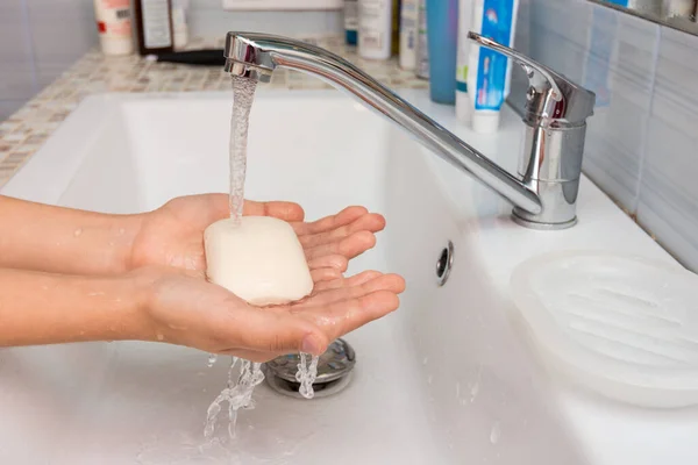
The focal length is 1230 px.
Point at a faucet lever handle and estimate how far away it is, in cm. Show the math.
Position in the image: (547, 90)
Opposite edges: (469, 31), (584, 121)
Size in the image = √((584 - 469)² + (121 - 31)²) = 146 px
True size ≈ 9.0 cm
Depth = focal length · true size / size in the image = 1230 · 9.0 / 146 = 75.8 cm
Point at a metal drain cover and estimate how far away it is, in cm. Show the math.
Position in the image: (326, 370)
Opposite edges: (266, 379), (355, 362)
Size in the image = √((355 - 266)² + (379 - 362)²) = 91 px
True size ≈ 6.6 cm
Depth = focal length · true size / size in the image = 1230 · 6.6 / 91 = 89.2 cm
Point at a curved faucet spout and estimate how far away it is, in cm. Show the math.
Position in the image: (541, 123)
Opposite edges: (227, 40), (579, 165)
Size in the image = √((579 - 227)² + (165 - 40)²) = 374 px
True size ≈ 23.2 cm
Depth = focal length · true size / size in the image = 1230 · 23.2 / 374 = 76.3 cm
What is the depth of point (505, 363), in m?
0.709
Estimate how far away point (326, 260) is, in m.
0.813
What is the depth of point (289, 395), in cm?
88.2
